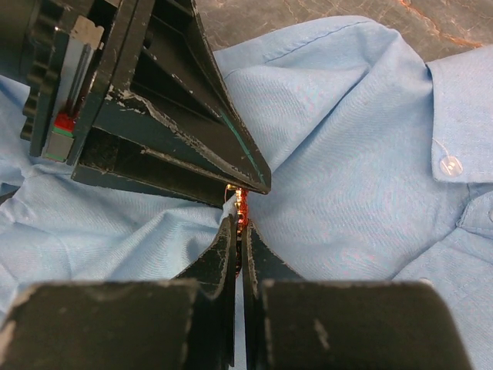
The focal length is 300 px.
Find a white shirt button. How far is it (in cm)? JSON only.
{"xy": [451, 166], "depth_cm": 16.6}
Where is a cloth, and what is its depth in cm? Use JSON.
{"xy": [362, 127], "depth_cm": 18.1}
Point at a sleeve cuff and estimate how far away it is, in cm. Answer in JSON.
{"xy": [463, 76], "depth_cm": 18.1}
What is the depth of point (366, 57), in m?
0.190
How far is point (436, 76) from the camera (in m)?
0.181
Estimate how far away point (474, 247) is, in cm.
15.7
